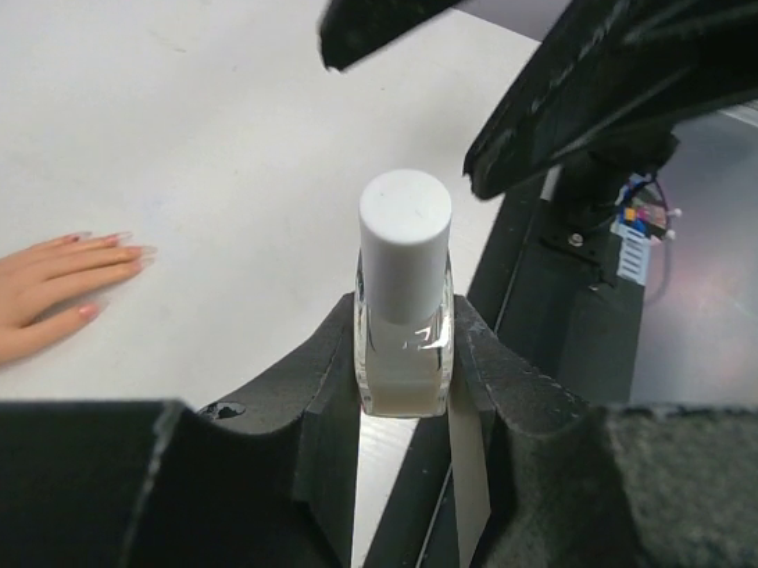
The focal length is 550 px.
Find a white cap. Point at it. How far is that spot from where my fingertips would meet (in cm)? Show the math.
Where the fingertips would meet: pixel (406, 305), depth ≈ 14.9 cm
White cap: pixel (404, 203), depth ≈ 9.5 cm
Forward = object depth − fingertip depth = 9.5 − 14.9 = -5.4 cm
Right of the fingertips ≈ 0.0 cm
Down from the fingertips ≈ -2.4 cm
Distance = √(forward² + right² + down²) = √((-5.4)² + 0.0² + (-2.4)²) = 5.9 cm
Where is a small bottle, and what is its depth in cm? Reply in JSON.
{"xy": [404, 279], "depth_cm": 10.1}
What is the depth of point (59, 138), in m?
0.53
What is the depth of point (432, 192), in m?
0.10
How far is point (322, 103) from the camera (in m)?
0.62
